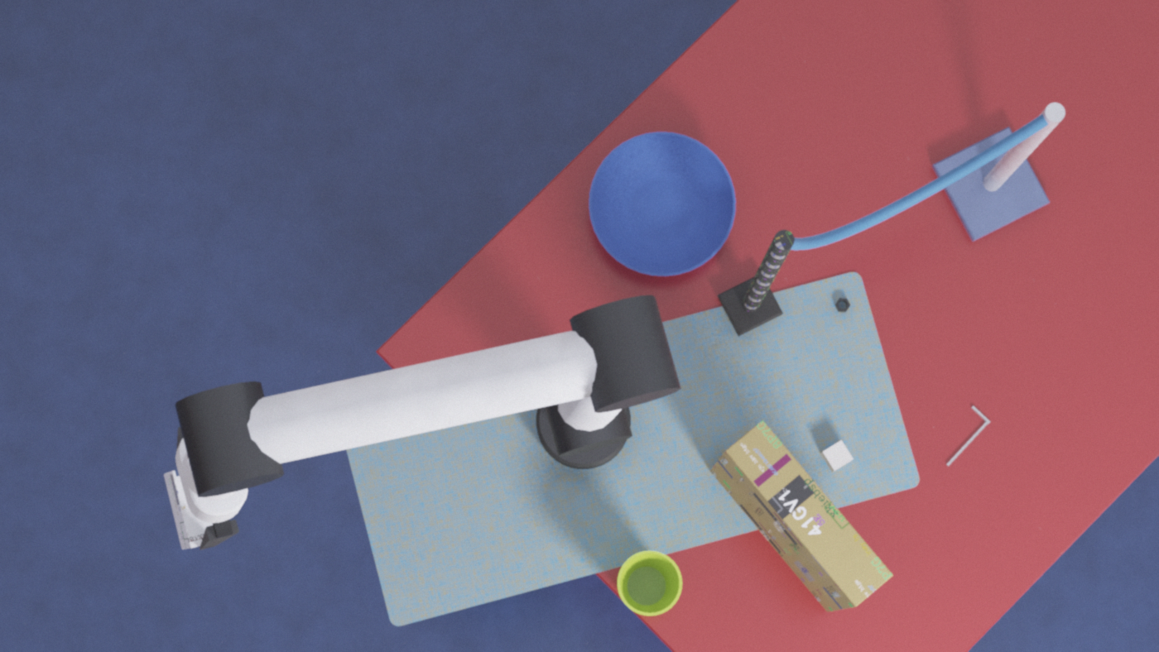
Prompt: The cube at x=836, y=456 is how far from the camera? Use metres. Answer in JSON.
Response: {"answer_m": 2.79}

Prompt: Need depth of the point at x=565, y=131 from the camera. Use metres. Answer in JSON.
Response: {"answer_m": 3.70}

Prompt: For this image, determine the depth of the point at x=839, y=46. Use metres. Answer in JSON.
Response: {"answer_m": 2.89}

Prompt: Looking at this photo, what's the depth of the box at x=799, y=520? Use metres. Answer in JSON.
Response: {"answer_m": 2.53}

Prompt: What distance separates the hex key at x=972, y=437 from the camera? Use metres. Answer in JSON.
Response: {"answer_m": 2.82}

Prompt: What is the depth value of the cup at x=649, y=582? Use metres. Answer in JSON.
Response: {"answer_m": 2.79}

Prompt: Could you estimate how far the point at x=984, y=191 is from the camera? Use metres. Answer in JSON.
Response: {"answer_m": 2.85}

